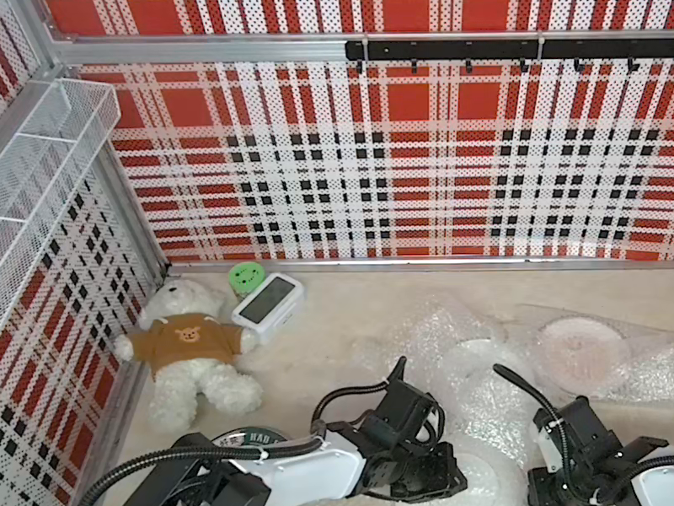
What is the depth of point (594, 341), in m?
1.09
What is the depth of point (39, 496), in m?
0.90
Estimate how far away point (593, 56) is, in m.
0.93
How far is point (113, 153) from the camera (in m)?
1.06
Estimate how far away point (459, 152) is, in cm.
109.4
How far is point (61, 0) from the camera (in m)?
0.88
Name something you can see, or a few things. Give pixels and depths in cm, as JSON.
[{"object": "white green small device", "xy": [261, 312], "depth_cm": 109.5}, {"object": "black hook rail", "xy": [522, 54], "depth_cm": 91.1}, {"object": "beige teddy bear", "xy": [195, 351], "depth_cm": 101.3}, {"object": "pink plate in wrap", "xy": [583, 356], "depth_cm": 108.5}]
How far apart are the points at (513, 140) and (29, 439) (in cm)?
89.0
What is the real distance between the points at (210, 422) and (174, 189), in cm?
44.4
